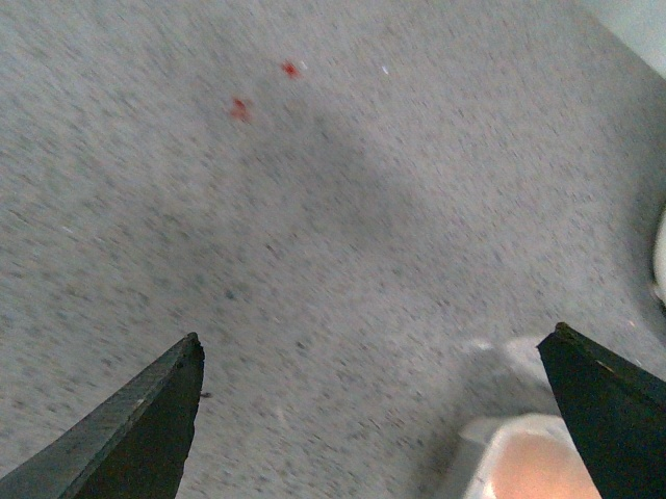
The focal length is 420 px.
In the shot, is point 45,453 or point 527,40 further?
point 527,40

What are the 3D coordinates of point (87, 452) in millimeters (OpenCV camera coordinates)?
(-37, 30, 62)

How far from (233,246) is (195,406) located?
0.133 meters

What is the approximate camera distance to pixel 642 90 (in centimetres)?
38.4

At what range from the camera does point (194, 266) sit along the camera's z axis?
20.9cm

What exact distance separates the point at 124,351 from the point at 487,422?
0.183m

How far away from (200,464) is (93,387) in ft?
0.190

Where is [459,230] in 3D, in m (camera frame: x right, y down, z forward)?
(0.081, -0.016, 0.266)

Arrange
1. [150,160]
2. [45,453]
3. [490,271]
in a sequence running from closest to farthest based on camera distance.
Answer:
[45,453], [150,160], [490,271]

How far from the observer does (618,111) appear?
36.2 cm

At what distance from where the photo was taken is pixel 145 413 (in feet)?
0.230

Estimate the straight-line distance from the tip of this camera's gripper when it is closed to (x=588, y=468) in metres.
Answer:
0.052

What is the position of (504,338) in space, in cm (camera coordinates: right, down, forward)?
(10.3, 5.0, 24.9)

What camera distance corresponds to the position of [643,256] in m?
0.309

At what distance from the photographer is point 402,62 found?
300 mm

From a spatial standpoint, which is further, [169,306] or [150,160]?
[150,160]

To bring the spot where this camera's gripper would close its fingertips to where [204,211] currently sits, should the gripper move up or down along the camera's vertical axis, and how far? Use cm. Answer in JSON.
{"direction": "up", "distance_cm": 4.5}

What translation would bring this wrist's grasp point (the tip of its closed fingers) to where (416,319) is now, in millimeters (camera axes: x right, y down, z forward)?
(39, 15, 134)

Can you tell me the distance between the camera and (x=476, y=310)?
9.84 inches

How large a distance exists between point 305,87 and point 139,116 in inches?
4.01

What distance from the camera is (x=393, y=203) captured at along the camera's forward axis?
257 millimetres

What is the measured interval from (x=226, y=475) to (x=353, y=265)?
0.121m

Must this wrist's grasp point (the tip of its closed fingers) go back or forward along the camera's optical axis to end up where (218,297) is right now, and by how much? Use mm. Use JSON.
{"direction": "forward", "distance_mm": 106}

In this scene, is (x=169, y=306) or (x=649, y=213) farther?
(x=649, y=213)

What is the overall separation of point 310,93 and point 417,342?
0.552 ft

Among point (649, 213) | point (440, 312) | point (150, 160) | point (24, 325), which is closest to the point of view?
point (24, 325)

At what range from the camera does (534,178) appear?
0.302 m
